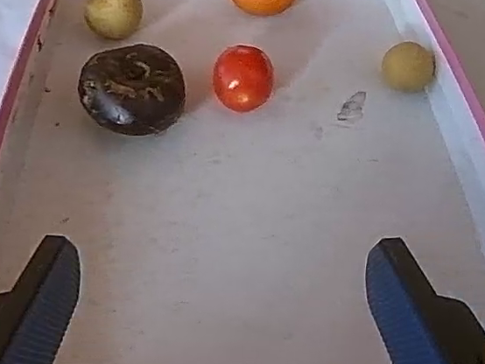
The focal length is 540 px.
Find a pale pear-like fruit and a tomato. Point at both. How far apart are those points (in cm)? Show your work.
Pale pear-like fruit: pixel (114, 8), depth ≈ 24.4 cm
Tomato: pixel (244, 77), depth ≈ 21.8 cm
Difference across the image ≈ 6.8 cm
Depth difference = 24.4 - 21.8 = 2.6 cm
Straight-line distance = sqrt(difference across the image^2 + depth difference^2) = sqrt(6.8^2 + 2.6^2) = 7.3 cm
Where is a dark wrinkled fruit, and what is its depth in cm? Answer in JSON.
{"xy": [131, 90], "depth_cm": 20.0}
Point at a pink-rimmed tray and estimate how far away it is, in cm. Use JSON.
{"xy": [255, 250], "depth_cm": 18.6}
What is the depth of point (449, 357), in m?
0.071
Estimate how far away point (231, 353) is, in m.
0.158
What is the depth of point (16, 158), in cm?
19.6
